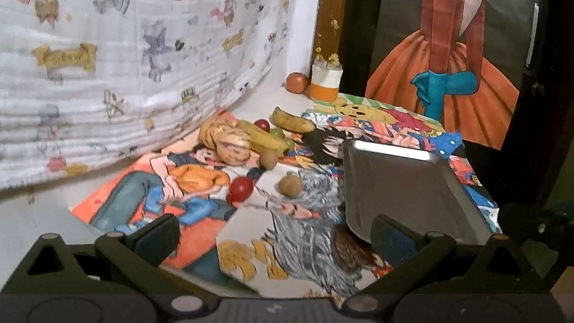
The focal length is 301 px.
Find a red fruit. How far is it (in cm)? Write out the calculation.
Position in the image: (241, 189)
Opposite edges: (233, 204), (247, 176)
Apparent size = √((247 − 233)² + (204 − 176)²) = 31 px
Real size ≈ 3.5 cm
Distance from the camera = focal length × real size ÷ apparent size = 301 × 3.5 ÷ 31 = 34.0 cm
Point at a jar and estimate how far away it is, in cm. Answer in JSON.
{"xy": [326, 84], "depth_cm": 77.7}
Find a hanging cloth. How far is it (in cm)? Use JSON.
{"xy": [110, 4], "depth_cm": 24.3}
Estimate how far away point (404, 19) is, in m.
0.915
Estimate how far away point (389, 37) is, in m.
0.958
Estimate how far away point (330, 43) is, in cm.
83.5
